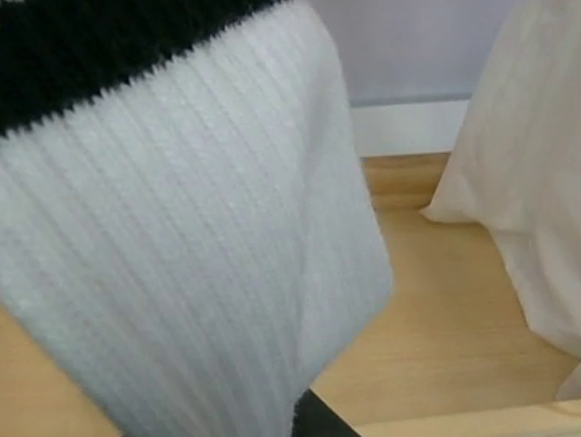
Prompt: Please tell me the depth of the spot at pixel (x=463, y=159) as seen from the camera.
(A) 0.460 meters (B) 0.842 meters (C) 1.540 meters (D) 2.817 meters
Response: A

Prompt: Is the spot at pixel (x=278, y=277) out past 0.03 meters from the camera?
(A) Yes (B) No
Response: A

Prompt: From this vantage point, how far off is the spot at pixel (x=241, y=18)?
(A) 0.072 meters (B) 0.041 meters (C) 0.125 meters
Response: A

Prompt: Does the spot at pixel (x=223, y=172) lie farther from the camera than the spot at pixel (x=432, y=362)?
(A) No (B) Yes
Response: A

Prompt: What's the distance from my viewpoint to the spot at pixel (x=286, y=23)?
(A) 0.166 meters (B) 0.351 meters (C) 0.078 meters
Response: C

